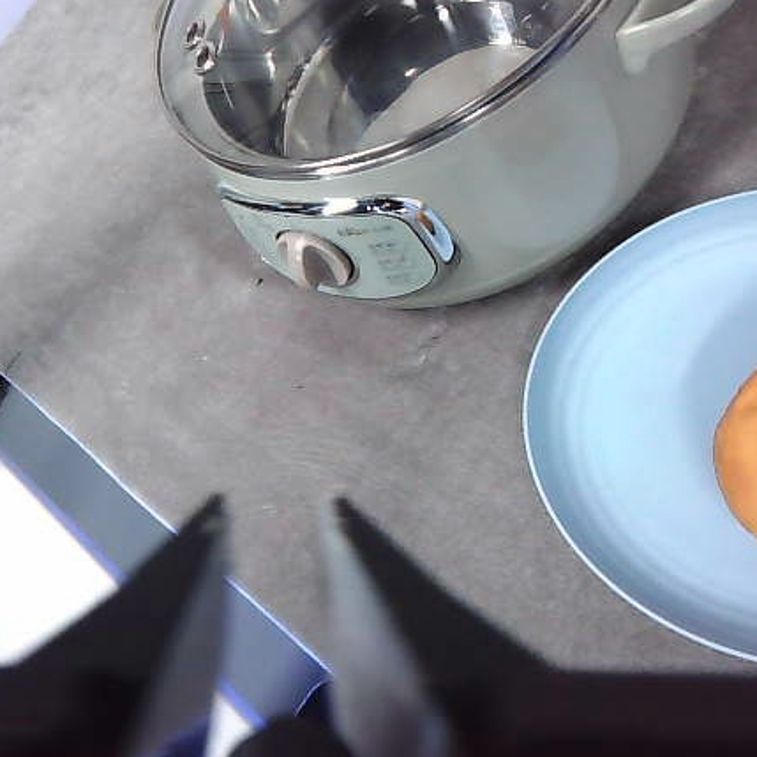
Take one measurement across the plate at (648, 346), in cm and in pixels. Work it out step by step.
Real size ≈ 18.2 cm
Edges: (675, 214), (675, 630)
Apparent size = 630 - 214 = 416 px
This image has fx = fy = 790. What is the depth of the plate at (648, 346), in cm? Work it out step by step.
Depth = focal length * real size / apparent size = 790 * 18.2 / 416 = 34.6 cm
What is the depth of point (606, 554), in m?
0.33
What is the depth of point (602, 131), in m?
0.33
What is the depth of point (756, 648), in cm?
28.4
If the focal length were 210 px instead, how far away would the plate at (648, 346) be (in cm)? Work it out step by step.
Depth = focal length * real size / apparent size = 210 * 18.2 / 416 = 9.2 cm
